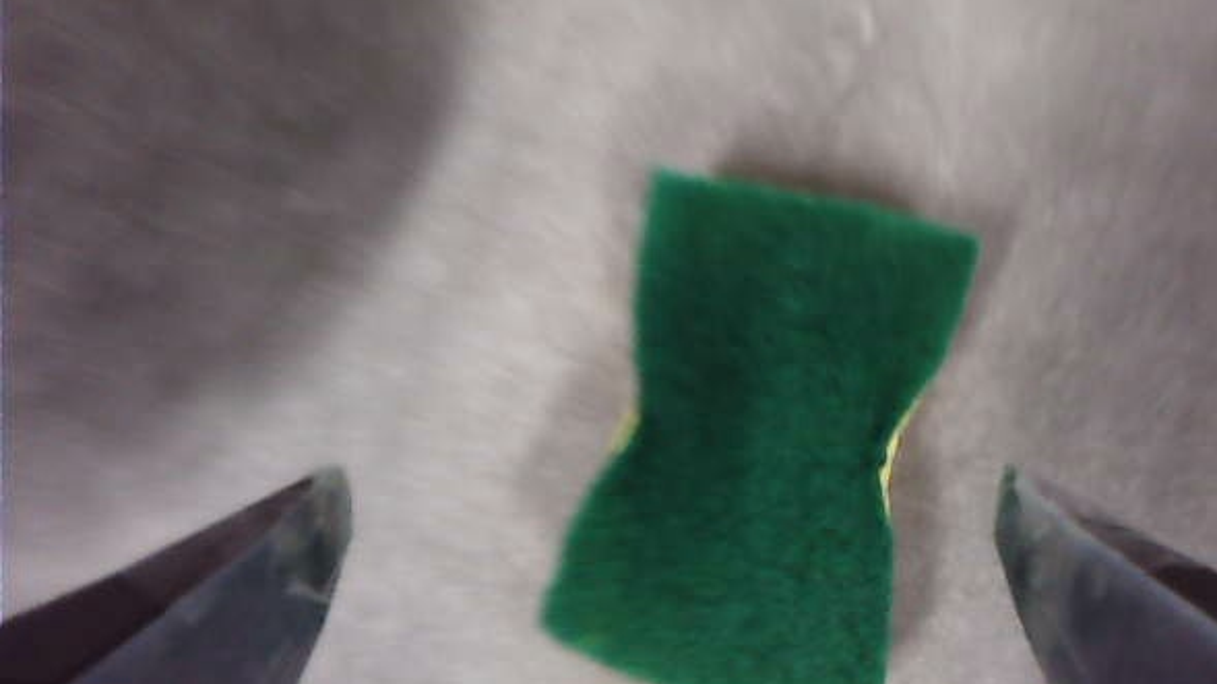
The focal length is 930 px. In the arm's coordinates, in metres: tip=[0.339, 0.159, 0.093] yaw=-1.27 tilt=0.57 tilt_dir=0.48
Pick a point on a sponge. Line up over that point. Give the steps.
Sponge: at (724, 573)
Where the gripper would land: (701, 490)
Offset right in the picture: about 0.005 m
Offset up in the picture: about -0.015 m
Picture right, in the arm's axes = (cos(yaw), sin(yaw)) = (cos(-1.27), sin(-1.27)) = (0.296, -0.955)
Picture up, in the arm's axes = (-sin(yaw), cos(yaw)) = (0.955, 0.296)
Move = offset right * picture right + offset up * picture up = 0.005 * (0.296, -0.955) + (-0.015) * (0.955, 0.296) = (-0.013, -0.009) m
Target = tip + move = (0.339, 0.159) + (-0.013, -0.009) = (0.326, 0.150) m
Length of the move = sqrt((-0.013)^2 + (-0.009)^2) = 0.016 m
Lined up already (within 0.02 m)? 0.016 < 0.02, so yes
